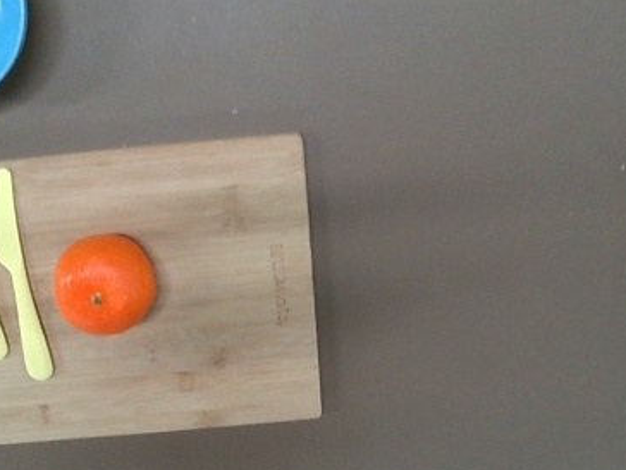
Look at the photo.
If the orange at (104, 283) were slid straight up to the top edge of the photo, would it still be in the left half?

yes

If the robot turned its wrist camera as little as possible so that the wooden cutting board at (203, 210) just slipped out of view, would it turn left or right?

right

